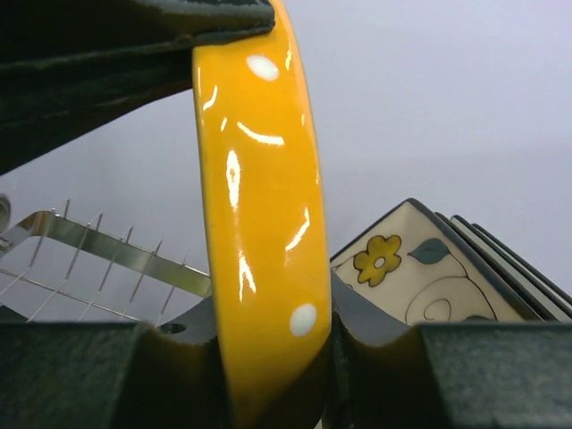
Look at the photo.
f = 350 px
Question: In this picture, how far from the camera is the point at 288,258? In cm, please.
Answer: 6.7 centimeters

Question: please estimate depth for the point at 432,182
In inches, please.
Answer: 17.5 inches

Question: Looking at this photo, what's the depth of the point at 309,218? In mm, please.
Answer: 69 millimeters

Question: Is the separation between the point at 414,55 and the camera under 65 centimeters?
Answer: yes

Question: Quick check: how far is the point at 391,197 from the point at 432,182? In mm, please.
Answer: 53 millimeters

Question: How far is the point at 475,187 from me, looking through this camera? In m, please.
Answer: 0.441 meters

